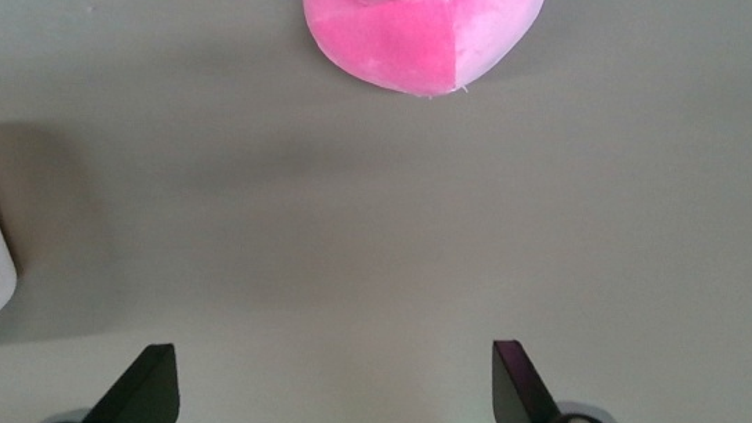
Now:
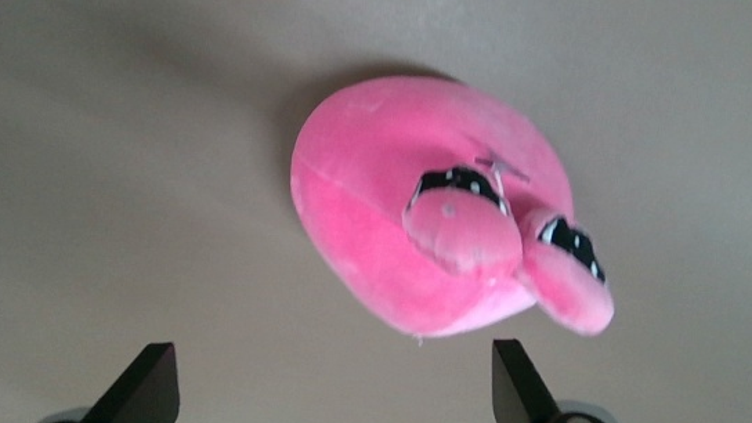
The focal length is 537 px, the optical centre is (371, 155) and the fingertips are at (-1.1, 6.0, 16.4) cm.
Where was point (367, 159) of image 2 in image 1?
out of view
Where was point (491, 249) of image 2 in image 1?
out of view
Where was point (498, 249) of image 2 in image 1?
out of view
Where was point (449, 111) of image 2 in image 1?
out of view
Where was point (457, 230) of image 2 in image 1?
out of view
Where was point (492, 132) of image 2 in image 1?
out of view
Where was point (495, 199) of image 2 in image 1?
out of view
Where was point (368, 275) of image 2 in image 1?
[383, 58]
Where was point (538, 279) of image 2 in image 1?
out of view
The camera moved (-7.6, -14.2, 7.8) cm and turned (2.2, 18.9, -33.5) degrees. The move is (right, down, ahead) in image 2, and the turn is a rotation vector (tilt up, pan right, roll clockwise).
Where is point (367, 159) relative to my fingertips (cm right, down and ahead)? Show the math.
In image 1: out of view, so can't triangulate
Depth: about 28.5 cm
Right of the camera = (x - centre x) * depth / focal length = (367 - 371) * 28.5 / 537 = -0.2 cm
Down from the camera = (y - centre y) * depth / focal length = (159 - 155) * 28.5 / 537 = 0.2 cm
From the fingertips = (right, down, depth) - fingertips = (-0.2, 0.2, 28.5) - (-1.1, 6.0, 16.4) = (0.9, -5.8, 12.1) cm
Is that point where the fingertips would close? no
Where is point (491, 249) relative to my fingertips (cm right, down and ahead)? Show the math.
In image 1: out of view, so can't triangulate
Depth: about 21.4 cm
Right of the camera = (x - centre x) * depth / focal length = (491 - 371) * 21.4 / 537 = 4.8 cm
Down from the camera = (y - centre y) * depth / focal length = (249 - 155) * 21.4 / 537 = 3.7 cm
From the fingertips = (right, down, depth) - fingertips = (4.8, 3.7, 21.4) - (-1.1, 6.0, 16.4) = (5.9, -2.3, 5.0) cm
Is that point where the fingertips would close? no
